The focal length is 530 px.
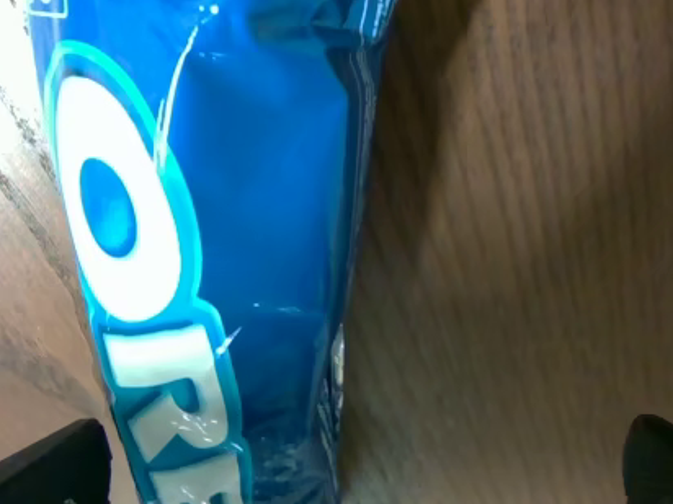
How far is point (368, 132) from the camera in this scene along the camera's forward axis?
0.073 meters

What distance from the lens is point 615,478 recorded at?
15.3 centimetres

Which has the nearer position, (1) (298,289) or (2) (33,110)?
(1) (298,289)

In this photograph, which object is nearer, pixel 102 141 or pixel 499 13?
pixel 102 141

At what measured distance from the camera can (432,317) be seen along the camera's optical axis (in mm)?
123

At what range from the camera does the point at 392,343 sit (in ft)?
0.412

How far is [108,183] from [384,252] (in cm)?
6.3

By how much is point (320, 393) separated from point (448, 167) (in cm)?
5.1

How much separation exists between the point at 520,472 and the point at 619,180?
0.089m

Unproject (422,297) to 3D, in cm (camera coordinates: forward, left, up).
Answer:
(12.0, -2.0, -1.0)

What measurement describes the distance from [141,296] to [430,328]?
0.073 meters

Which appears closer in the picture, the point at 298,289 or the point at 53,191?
the point at 298,289

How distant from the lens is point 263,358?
7.5 cm

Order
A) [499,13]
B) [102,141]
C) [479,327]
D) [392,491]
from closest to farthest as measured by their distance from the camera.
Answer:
[102,141] → [499,13] → [479,327] → [392,491]

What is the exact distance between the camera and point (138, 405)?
0.077m

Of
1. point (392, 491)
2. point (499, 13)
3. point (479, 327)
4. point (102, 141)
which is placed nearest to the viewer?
point (102, 141)

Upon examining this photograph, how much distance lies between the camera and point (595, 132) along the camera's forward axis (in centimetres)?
10.4

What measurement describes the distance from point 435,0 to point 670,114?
53mm

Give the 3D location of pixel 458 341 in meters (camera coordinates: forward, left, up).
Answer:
(0.126, -0.029, -0.022)

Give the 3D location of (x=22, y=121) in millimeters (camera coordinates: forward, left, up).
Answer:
(98, 57, 24)

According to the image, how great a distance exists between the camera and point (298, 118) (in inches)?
2.42

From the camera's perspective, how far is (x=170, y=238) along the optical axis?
65 mm
